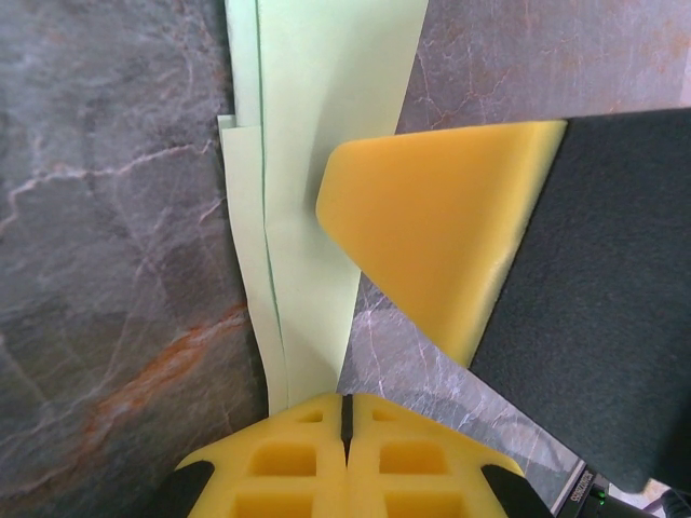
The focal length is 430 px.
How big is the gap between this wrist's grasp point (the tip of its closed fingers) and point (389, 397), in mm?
23

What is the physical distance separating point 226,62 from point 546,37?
14.2cm

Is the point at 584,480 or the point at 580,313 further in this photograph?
the point at 584,480

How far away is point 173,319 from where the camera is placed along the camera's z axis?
6.5 centimetres

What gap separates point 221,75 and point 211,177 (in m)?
0.016

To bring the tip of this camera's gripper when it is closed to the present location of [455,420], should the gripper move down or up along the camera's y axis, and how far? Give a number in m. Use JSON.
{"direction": "down", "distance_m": 0.021}

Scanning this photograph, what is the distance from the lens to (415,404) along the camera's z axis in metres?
0.125

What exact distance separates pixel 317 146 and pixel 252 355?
0.133 feet

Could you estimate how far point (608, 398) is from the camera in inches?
1.80

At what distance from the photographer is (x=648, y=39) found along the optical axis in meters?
0.286

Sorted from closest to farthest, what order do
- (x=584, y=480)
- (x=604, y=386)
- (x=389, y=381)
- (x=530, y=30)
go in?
(x=604, y=386) → (x=389, y=381) → (x=530, y=30) → (x=584, y=480)

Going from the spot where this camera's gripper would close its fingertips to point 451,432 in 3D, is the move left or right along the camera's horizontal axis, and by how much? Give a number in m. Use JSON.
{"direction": "right", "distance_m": 0.018}

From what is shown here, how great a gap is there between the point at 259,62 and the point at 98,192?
3.2cm

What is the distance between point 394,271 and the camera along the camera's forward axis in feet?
0.213

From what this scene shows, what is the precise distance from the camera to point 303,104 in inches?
2.98

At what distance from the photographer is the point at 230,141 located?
0.067 metres

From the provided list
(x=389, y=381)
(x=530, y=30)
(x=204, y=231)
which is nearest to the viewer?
(x=204, y=231)

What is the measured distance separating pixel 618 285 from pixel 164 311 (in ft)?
0.195

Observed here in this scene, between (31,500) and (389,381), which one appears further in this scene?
(389,381)

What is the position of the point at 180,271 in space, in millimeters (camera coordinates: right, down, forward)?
(-24, 2, 65)

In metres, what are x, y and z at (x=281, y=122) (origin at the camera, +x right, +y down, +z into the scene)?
(-0.010, -0.024, 0.073)

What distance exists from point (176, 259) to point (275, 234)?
19 mm

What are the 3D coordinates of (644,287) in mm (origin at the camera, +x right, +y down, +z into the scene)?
(31, 3, 43)

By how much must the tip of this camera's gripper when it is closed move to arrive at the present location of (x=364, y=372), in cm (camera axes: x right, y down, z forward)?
(0.5, -0.7, 1.0)

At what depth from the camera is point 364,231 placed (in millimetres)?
69

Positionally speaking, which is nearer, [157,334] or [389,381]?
[157,334]

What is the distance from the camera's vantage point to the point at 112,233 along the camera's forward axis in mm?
57
